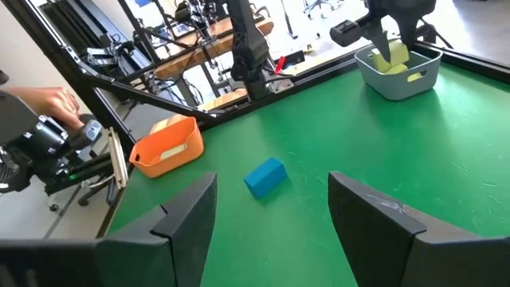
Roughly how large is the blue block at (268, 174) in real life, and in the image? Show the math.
Physical size ≈ 6.3 cm
Edge pixels: (249, 189), (282, 164)
Size in pixels = sqrt((282 - 249)^2 + (189 - 164)^2) = 41 px
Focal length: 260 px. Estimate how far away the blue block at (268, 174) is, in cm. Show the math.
Depth = focal length * physical size / size in pixels = 260 * 6.3 / 41 = 40.0 cm
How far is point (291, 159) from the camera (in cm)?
44.0
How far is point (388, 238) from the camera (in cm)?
6.7
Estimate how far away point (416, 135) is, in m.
0.377
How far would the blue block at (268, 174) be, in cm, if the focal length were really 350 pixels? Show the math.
Depth = focal length * physical size / size in pixels = 350 * 6.3 / 41 = 53.8 cm
